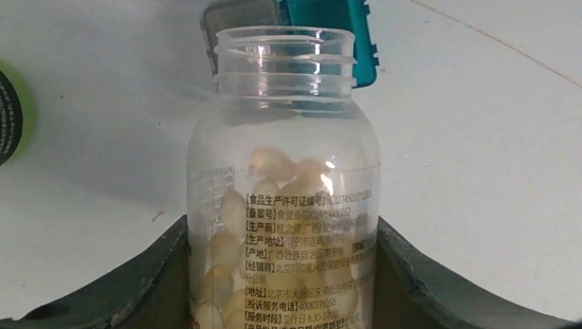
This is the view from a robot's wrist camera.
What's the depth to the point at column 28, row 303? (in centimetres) It's 21.2 centimetres away.
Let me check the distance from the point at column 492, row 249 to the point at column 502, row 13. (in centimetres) It's about 9.8 centimetres.
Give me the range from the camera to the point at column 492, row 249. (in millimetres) Close to 196 millimetres.
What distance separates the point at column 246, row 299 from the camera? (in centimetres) Its depth is about 10.2 centimetres.
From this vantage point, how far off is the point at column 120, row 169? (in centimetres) Close to 19.6 centimetres.
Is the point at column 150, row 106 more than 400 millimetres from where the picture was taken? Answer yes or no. no
